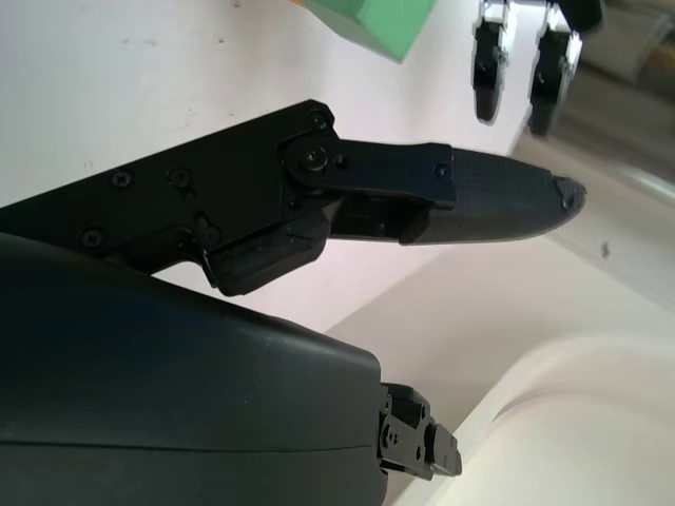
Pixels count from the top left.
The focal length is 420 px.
Compare the depth of the spot at (x=586, y=355) and the spot at (x=17, y=97); which is closer to the camera?
The spot at (x=17, y=97).
Which sits closer to the camera, the spot at (x=64, y=210) or the spot at (x=651, y=429), in this frame?
The spot at (x=64, y=210).
Depth estimate for the spot at (x=147, y=74), please. [m]
0.264 m.
What distance is the spot at (x=533, y=396) from the camera at? [m]
0.834 m.
distance from camera to the spot at (x=621, y=358)? [m]
0.807 m.
Please estimate how far the spot at (x=17, y=97) lies from the spot at (x=64, y=210). [m]
0.219 m.
